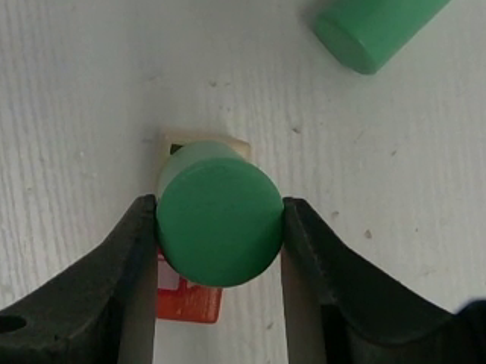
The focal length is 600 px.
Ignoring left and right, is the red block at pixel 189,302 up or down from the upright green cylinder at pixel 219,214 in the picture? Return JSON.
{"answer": "down"}

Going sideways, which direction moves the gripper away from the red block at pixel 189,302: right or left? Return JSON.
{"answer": "right"}

